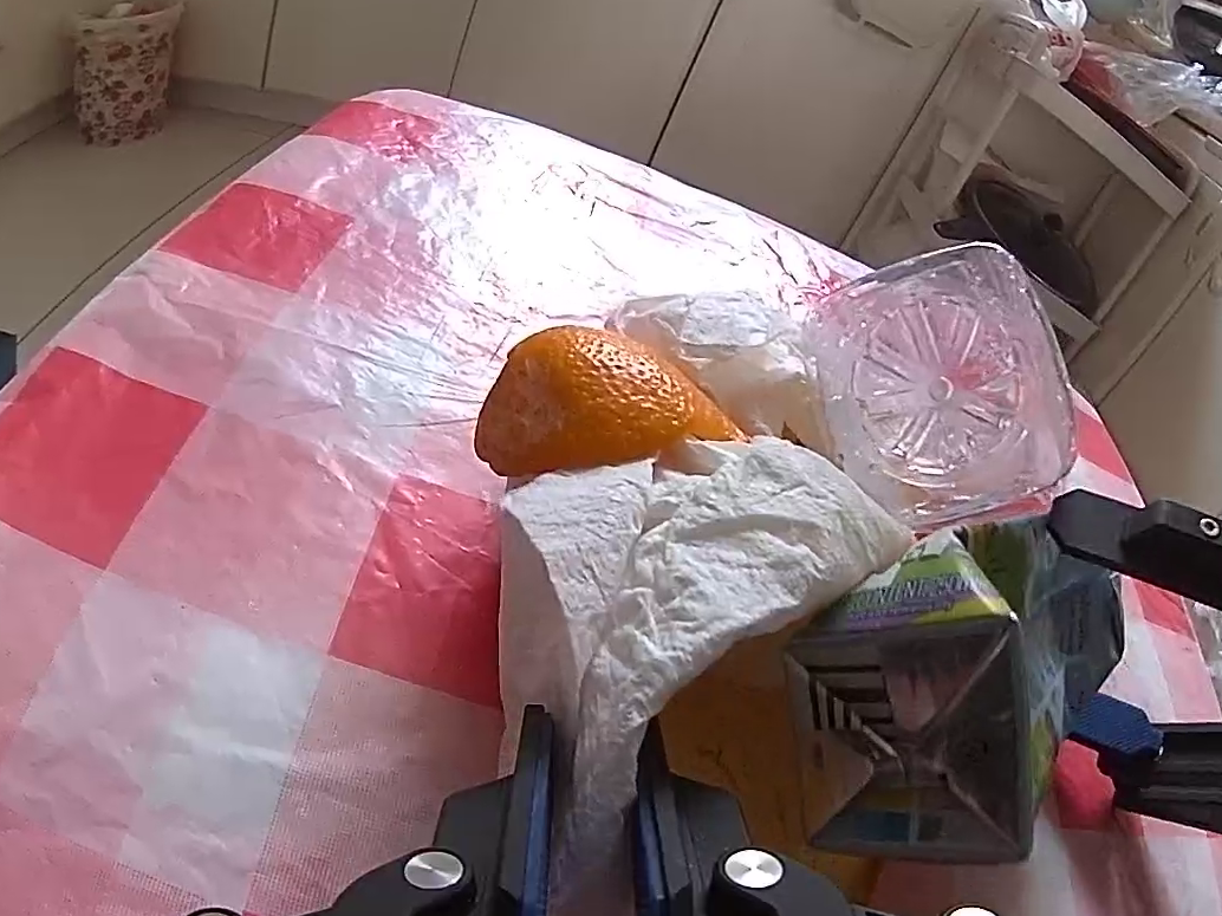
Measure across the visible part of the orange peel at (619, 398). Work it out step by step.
True size ~ 4.8 cm
Opposite edges: (481, 408), (710, 392)
Size in pixels = sqrt((710 - 481)**2 + (408 - 392)**2) = 230 px
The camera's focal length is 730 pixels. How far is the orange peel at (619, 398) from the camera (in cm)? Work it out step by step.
Depth = focal length * true size / size in pixels = 730 * 4.8 / 230 = 15.2 cm
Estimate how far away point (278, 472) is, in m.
0.17
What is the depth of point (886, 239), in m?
1.01
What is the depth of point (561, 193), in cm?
30.7
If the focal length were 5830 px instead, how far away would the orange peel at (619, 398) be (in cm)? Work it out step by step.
Depth = focal length * true size / size in pixels = 5830 * 4.8 / 230 = 121.7 cm
